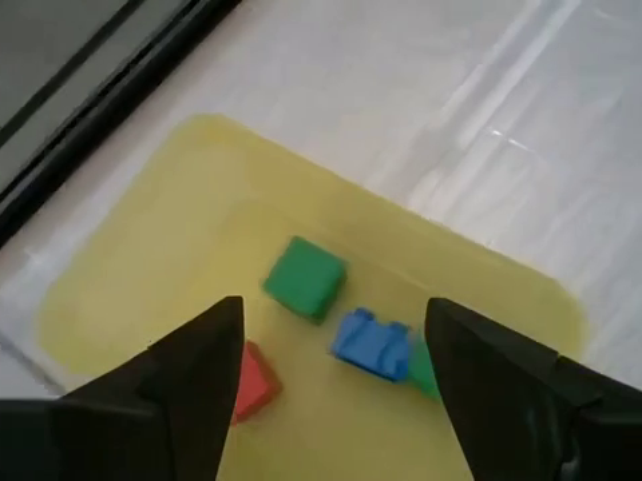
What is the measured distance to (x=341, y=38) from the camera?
0.29 m

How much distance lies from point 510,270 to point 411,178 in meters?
0.07

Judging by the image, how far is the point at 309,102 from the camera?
0.28 meters

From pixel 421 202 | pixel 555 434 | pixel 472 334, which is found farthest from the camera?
pixel 421 202

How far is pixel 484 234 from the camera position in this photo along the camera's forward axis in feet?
0.77

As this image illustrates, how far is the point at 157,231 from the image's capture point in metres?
0.26

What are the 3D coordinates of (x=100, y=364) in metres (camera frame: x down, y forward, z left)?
(0.071, 0.236, 0.126)

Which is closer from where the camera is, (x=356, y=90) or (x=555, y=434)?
(x=555, y=434)

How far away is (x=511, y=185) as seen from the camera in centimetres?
24.2

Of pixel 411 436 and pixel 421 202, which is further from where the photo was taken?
pixel 421 202

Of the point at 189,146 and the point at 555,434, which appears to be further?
the point at 189,146

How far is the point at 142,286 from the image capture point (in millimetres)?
248

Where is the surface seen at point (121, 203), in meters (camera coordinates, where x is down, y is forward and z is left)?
(-0.024, 0.270, 0.130)

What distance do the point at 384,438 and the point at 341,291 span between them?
7.4cm

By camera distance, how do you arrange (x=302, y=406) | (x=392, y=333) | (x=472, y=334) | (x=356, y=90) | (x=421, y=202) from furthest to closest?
(x=356, y=90)
(x=421, y=202)
(x=302, y=406)
(x=392, y=333)
(x=472, y=334)

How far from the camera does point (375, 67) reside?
11.04 inches

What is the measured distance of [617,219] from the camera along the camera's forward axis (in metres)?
0.23

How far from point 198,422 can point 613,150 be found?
10.09 inches

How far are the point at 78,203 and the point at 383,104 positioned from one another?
8.21 inches

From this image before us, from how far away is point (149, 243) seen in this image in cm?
25.7

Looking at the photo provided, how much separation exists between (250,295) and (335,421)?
0.257 feet

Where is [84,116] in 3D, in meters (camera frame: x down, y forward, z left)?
(-0.085, 0.284, 0.162)

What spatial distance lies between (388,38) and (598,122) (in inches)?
5.21
